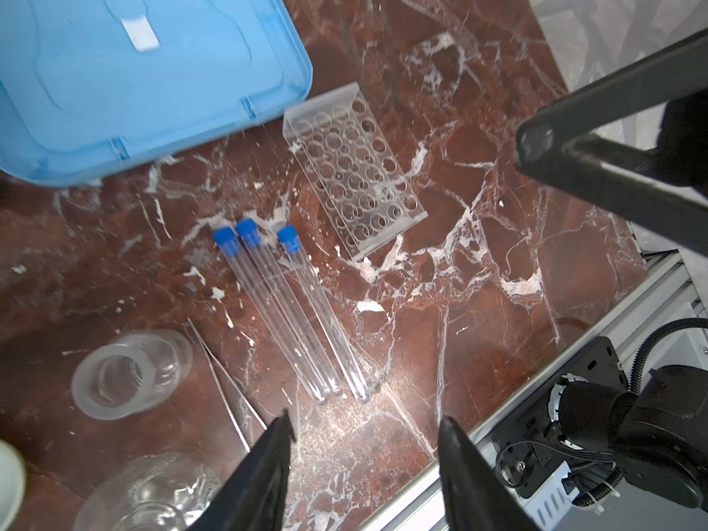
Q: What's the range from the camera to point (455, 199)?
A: around 33.0 centimeters
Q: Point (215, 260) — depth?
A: around 25.1 centimeters
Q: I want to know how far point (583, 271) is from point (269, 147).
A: around 40.2 centimeters
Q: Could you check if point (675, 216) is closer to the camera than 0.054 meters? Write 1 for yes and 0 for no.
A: 0
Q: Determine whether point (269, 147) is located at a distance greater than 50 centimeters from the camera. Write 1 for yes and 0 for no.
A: 0
